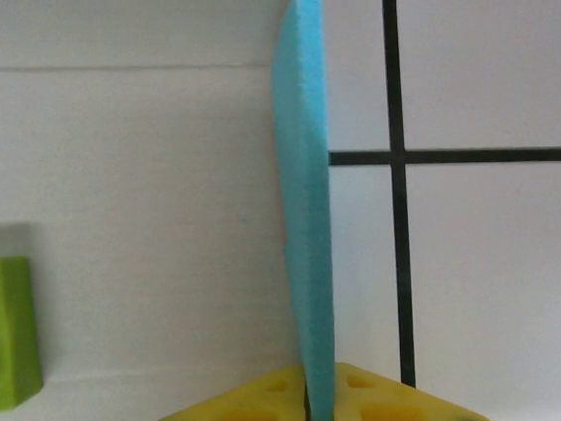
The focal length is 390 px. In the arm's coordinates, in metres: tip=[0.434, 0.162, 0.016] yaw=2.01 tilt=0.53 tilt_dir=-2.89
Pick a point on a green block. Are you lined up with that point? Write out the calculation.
Green block: at (18, 380)
Going straight down, the gripper lands at: (315, 379)
Gap right in the image: about -0.068 m
Gap up in the image: about 0.004 m
Image right, in the arm's axes = (cos(yaw), sin(yaw)) = (cos(2.01), sin(2.01)) = (-0.425, 0.905)
Image up, in the arm's axes = (-sin(yaw), cos(yaw)) = (-0.905, -0.425)
Move = gap right * image right + gap up * image up = -0.068 * (-0.425, 0.905) + 0.004 * (-0.905, -0.425) = (0.025, -0.063) m
New position = tip + move = (0.434, 0.162) + (0.025, -0.063) = (0.459, 0.099) m
Length of the move = sqrt(0.025^2 + (-0.063)^2) = 0.068 m
Lined up (within 0.02 m)? 0.068 >= 0.02, so no
